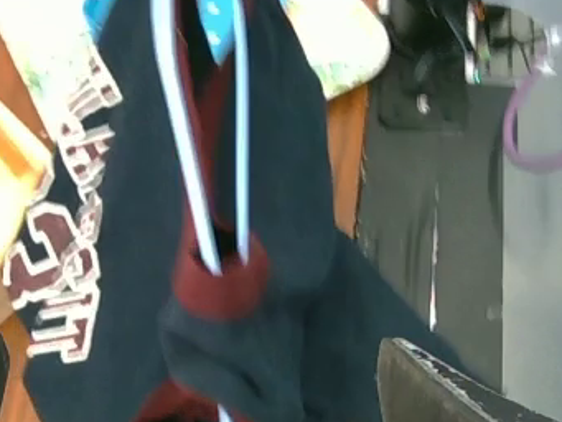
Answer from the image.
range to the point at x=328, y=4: 62.0 cm
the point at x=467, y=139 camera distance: 55.0 cm
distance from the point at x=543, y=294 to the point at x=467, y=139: 14.2 cm
